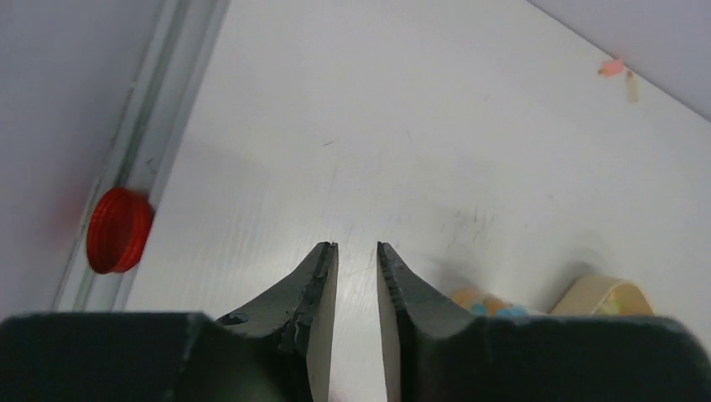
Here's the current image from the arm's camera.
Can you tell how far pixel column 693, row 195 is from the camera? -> ~47.6 cm
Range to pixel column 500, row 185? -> ~36.6 cm
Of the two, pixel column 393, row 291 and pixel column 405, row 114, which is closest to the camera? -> pixel column 393, row 291
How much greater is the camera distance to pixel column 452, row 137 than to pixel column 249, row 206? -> ~6.2 cm
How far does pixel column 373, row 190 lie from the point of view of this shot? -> ~31.9 cm
